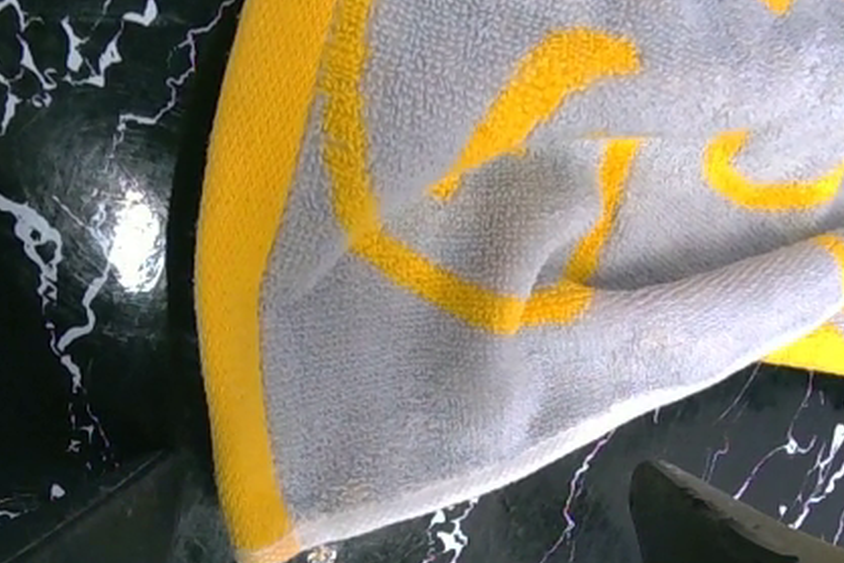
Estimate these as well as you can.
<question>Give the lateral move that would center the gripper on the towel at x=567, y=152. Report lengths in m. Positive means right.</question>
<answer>+0.034</answer>
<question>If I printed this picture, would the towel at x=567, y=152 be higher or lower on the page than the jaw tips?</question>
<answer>higher</answer>
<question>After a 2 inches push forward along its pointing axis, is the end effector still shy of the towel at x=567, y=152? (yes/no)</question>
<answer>yes</answer>
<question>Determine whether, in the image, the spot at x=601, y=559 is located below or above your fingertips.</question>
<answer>below</answer>
